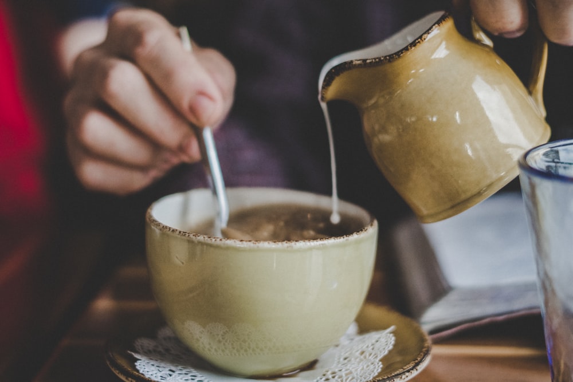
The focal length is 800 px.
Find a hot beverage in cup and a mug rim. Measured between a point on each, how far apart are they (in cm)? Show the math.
Hot beverage in cup: at (259, 275), depth: about 33.7 cm
Mug rim: at (259, 243), depth: about 33.4 cm
Gap in the image plane: about 1.4 cm
Depth gap = 33.7 - 33.4 = 0.3 cm
Total distance = sqrt(gap in the image plane^2 + depth gap^2) = sqrt(1.4^2 + 0.3^2) = 1.4 cm
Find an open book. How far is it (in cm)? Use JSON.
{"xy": [468, 265], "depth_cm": 45.4}
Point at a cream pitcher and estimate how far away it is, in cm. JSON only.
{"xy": [440, 113], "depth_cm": 34.8}
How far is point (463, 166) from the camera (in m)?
0.351
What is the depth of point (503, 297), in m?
0.424
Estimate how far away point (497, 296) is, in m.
0.425
